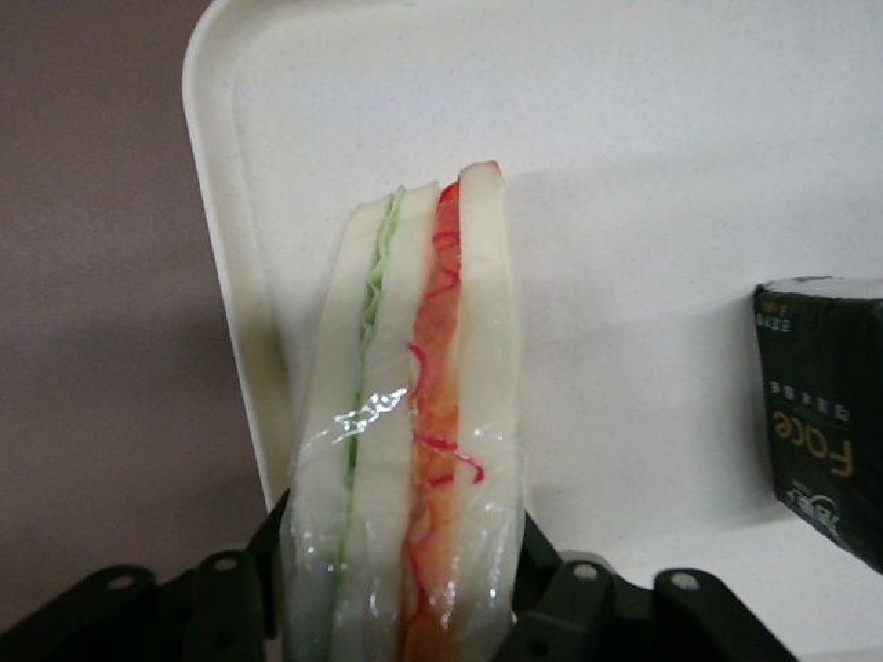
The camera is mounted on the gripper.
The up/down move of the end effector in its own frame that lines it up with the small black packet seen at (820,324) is 59 mm up.
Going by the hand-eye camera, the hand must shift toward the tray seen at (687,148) up.
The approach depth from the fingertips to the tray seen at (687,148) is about 22 mm.
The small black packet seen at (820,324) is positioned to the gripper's right.
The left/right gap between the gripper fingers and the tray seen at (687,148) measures 89 mm right.
